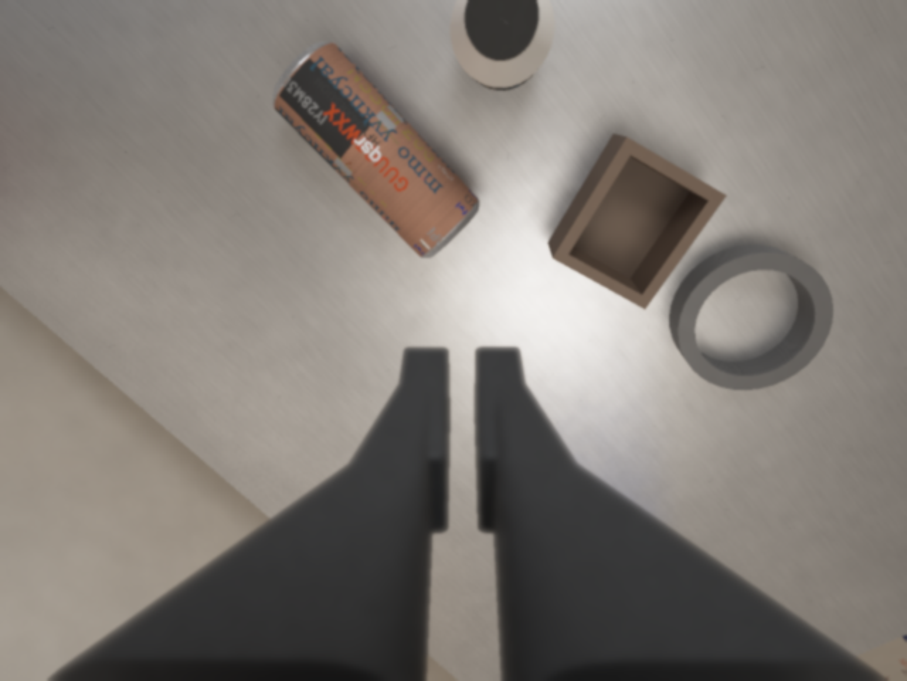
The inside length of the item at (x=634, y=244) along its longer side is 2.6 inches.
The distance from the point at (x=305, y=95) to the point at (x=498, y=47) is 5.4 inches.
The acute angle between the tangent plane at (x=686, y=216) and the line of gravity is 0 degrees.
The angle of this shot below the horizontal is 67 degrees.
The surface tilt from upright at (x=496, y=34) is 90 degrees.
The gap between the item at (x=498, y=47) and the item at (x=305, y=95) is 1.8 inches.
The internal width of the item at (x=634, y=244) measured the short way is 2.1 inches.
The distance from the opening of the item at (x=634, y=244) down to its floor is 1.5 inches.
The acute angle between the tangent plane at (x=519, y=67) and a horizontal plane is 68 degrees.
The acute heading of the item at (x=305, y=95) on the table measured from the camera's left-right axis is 46 degrees.
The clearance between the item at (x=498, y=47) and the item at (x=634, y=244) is 2.5 inches.
